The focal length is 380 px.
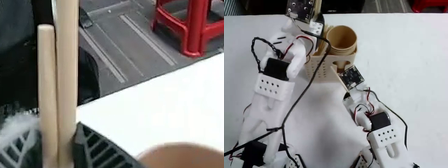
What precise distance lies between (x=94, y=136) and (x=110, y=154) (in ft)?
0.036

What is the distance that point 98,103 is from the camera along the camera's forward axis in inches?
19.73

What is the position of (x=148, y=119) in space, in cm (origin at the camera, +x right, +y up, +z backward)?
(4.4, -4.2, -47.7)

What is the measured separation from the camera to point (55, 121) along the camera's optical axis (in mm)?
127

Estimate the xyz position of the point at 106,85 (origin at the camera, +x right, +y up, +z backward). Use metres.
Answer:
(-0.025, -0.009, -1.720)

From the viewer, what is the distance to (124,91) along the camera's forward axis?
0.516 m

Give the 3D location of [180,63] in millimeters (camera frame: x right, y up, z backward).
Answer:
(314, 98, -1819)

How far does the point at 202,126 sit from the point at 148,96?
0.258 feet

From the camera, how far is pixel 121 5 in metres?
2.263

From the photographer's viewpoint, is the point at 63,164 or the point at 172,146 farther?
the point at 172,146

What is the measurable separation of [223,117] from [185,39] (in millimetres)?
1421

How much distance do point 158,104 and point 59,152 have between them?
0.370 metres

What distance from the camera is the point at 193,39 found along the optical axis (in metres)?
1.838

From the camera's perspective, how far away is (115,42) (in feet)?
6.457

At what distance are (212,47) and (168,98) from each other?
1.510m

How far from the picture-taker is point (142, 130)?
465mm

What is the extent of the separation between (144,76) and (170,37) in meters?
0.351

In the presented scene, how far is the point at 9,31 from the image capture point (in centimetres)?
67.7

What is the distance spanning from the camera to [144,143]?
17.77 inches
